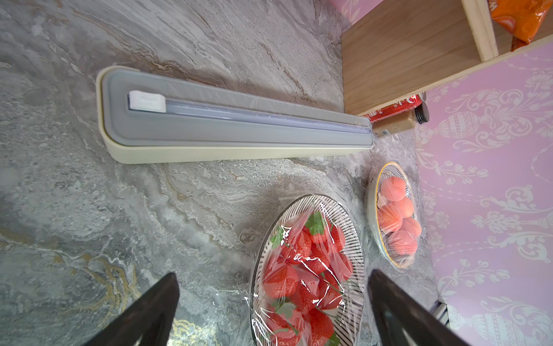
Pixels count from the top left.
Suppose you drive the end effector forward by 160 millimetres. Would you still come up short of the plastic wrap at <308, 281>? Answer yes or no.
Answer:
No.
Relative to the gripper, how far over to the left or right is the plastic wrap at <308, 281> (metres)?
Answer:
right: 0.039
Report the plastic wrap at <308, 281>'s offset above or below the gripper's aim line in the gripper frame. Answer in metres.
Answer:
down: 0.122
